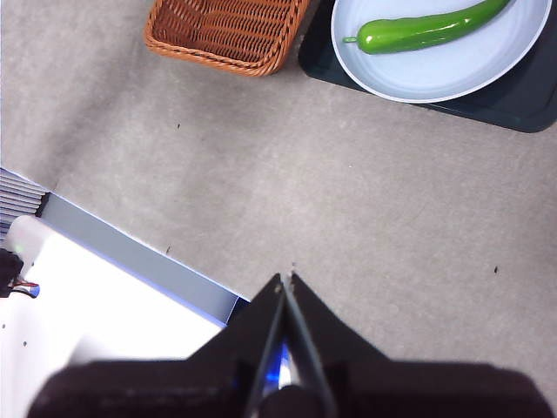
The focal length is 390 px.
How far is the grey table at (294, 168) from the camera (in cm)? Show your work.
Actual size: about 24.8 cm
Edges: (248, 297), (325, 83)
Size in pixels = sqrt((325 - 248)^2 + (297 - 83)^2) = 227 px
Distance = focal length * actual size / size in pixels = 390 * 24.8 / 227 = 42.6 cm
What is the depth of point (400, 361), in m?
0.058
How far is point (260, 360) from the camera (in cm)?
8.0
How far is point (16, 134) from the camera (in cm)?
60.4
